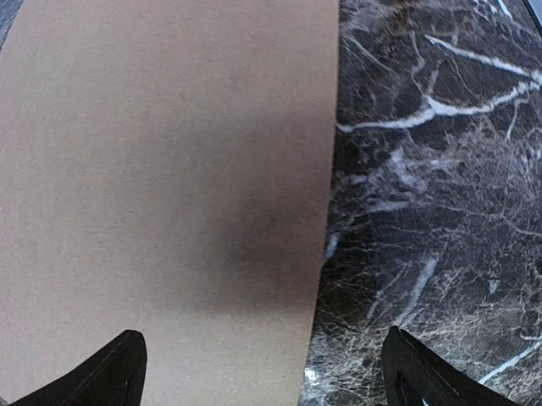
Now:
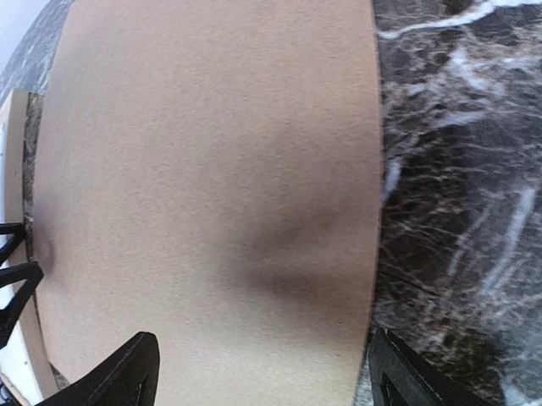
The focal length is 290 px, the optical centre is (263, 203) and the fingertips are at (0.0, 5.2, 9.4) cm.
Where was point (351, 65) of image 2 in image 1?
[311, 153]
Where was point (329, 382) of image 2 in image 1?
[276, 397]
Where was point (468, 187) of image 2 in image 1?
[387, 257]
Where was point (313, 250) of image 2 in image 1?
[266, 300]
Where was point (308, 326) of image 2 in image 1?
[259, 356]
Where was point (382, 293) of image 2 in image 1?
[317, 330]
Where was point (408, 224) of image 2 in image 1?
[340, 282]
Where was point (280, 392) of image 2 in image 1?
out of view
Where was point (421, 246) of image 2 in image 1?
[348, 298]
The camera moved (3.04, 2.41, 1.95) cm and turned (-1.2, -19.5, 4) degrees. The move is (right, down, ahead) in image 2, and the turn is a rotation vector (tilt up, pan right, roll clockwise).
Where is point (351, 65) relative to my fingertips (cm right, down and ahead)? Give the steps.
In image 1: (311, 153)
Lens distortion: too large to triangulate
Depth by eye ≈ 10.1 cm
Right of the camera ≈ 3.4 cm
Down from the camera ≈ -5.4 cm
From the fingertips = (right, down, depth) − fingertips = (3.4, -5.4, 10.1) − (0.0, 5.2, 9.4) = (3.4, -10.6, 0.7) cm
Between the fingers? no
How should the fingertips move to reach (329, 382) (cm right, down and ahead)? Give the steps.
In image 1: (276, 397)
Lens distortion: noticeable, but triangulation still works here
Without the rotation = (276, 397) rotated by (1.2, 19.5, -4) degrees = (394, 399)
Parallax in x = 394 − 329 = 65 px
Pixels from centre = 394 − 263 = 131 px
Depth = (focal length × move right − pixels from centre × move ahead) ÷ parallax = (290 × 3.04 − 131 × 1.95) ÷ 65 = (881.6 − 255.45) ÷ 65 = 626.15 ÷ 65 = 9.6 cm
Right of the camera ≈ 2.6 cm
Down from the camera ≈ 7.0 cm
From the fingertips = (right, down, depth) − fingertips = (2.6, 7.0, 9.6) − (0.0, 5.2, 9.4) = (2.6, 1.8, 0.2) cm
Between the fingers? maybe
